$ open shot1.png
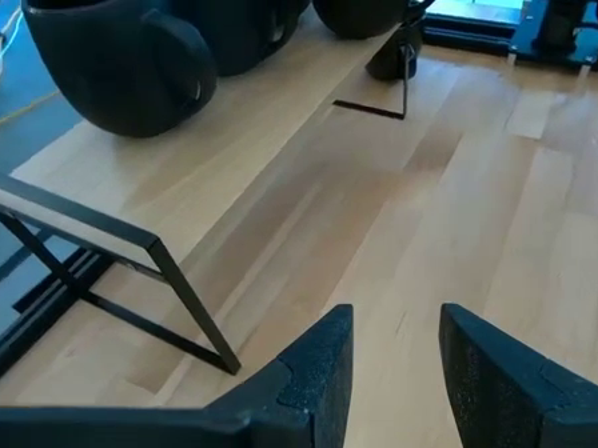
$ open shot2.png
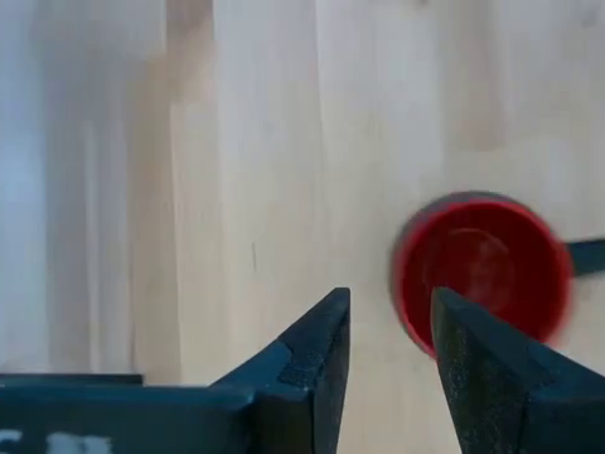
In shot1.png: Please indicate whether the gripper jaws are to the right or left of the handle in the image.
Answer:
Right.
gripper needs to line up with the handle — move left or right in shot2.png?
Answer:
Right.
